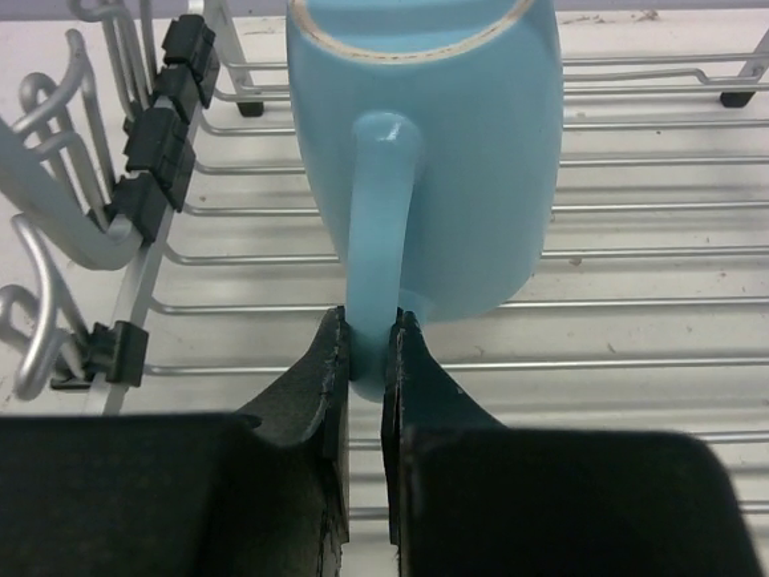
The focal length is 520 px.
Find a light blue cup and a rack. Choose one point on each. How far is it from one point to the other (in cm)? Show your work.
Light blue cup: pixel (424, 53), depth: about 10.4 cm
Rack: pixel (692, 213), depth: about 27.2 cm
Gap across the image: about 14.9 cm
Depth gap = 27.2 - 10.4 = 16.8 cm
Straight-line distance = sqrt(gap across the image^2 + depth gap^2) = sqrt(14.9^2 + 16.8^2) = 22.5 cm
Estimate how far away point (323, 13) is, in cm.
11.4
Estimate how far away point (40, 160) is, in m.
0.141
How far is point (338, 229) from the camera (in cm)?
14.5
